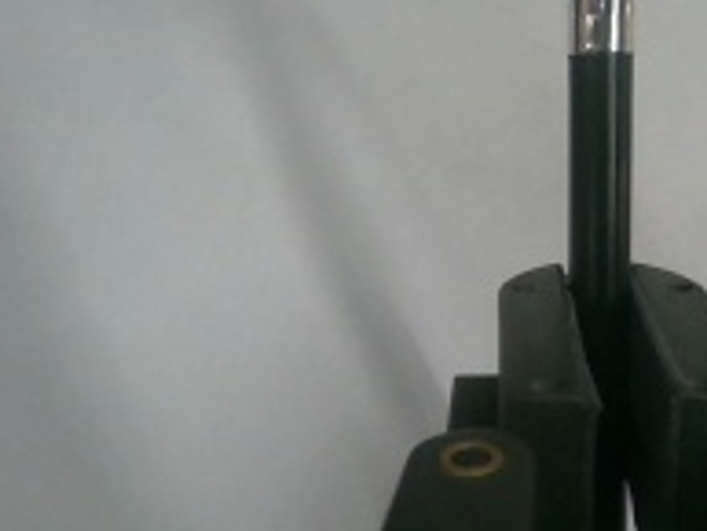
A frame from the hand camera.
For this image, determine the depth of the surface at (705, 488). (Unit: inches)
2.7 inches, roughly.
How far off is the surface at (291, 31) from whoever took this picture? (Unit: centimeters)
It's about 19.0 centimeters away.
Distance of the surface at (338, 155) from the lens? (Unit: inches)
Looks like 6.9 inches.
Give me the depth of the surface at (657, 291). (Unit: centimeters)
That's 9.0 centimeters.
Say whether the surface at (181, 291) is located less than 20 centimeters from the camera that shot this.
Yep.
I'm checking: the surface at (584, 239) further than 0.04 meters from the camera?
Yep.
